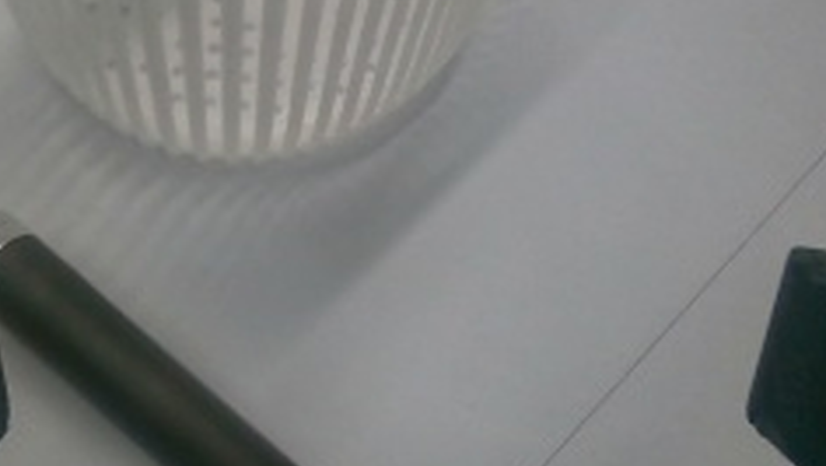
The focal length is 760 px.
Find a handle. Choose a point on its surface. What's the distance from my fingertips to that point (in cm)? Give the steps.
Where the fingertips would meet: pixel (362, 310), depth ≈ 10.8 cm
Handle: pixel (54, 310), depth ≈ 15.5 cm
Ahead = object depth − fingertip depth = 15.5 − 10.8 = 4.7 cm
Right of the fingertips ≈ -6.1 cm
Down from the fingertips ≈ -0.2 cm
Distance = √(ahead² + right² + down²) = √(4.7² + (-6.1)² + (-0.2)²) = 7.7 cm
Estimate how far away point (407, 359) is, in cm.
18.2
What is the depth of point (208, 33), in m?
0.14
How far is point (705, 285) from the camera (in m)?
0.20
